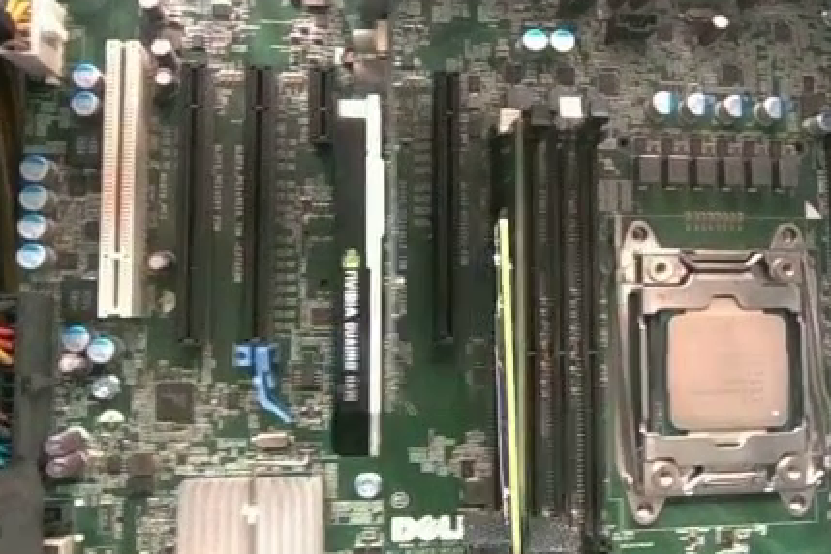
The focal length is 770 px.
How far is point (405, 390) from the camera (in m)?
0.254
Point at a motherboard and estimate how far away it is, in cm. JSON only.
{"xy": [450, 254], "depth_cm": 25.4}
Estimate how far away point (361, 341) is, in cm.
18.4
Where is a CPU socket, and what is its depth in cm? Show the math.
Location: (721, 386)
Opposite edges: (710, 250), (728, 492)
Span in the image = √((728 - 710)² + (492 - 250)²) = 243 px
Real span ≈ 8.3 cm
Distance from the camera = focal length · real span / span in the image = 770 · 8.3 / 243 = 26.3 cm
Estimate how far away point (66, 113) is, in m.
0.244
